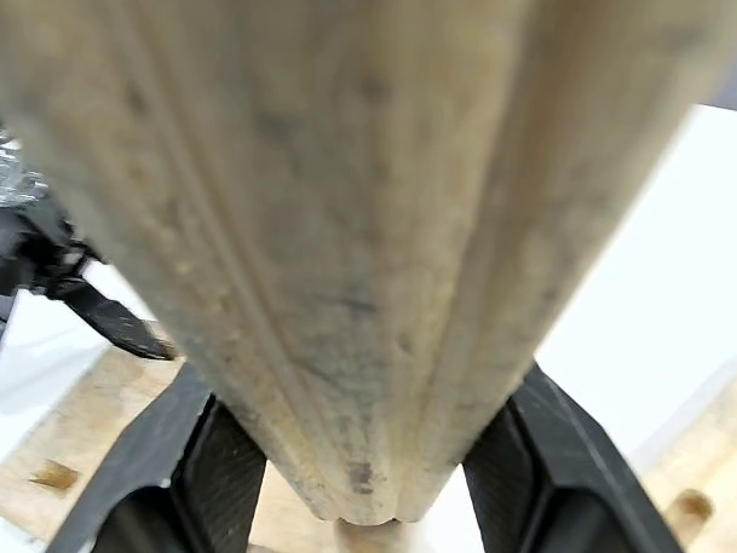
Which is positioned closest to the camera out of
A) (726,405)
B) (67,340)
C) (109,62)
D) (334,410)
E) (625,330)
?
(109,62)

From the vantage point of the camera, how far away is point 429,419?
6.2 cm

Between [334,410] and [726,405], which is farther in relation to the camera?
[726,405]

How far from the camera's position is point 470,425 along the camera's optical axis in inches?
2.49

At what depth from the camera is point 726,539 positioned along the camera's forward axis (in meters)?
0.12

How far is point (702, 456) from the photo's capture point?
0.14 meters

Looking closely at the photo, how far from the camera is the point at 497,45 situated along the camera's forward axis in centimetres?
3.3

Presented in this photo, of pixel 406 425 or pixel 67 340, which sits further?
pixel 67 340

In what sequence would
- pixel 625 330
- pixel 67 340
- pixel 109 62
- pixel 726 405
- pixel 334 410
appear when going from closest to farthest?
pixel 109 62, pixel 334 410, pixel 726 405, pixel 625 330, pixel 67 340

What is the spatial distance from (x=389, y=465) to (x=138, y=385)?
0.24 metres

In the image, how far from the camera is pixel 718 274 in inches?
8.65

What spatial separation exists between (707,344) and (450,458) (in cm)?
20.0

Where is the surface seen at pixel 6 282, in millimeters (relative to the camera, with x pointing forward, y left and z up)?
(204, 204, -3)

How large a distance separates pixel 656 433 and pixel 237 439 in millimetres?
190

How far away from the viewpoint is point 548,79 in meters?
0.04

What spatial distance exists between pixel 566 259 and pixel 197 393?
60 millimetres

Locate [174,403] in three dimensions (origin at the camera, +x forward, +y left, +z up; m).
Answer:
(0.061, 0.033, -0.022)

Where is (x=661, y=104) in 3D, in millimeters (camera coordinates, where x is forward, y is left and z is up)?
(36, -28, 16)

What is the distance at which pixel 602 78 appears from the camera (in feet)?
0.11

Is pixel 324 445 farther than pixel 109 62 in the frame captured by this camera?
Yes

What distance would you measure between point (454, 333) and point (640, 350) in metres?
0.20

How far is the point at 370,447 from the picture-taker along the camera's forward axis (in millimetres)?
65

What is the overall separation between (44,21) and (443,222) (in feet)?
0.14
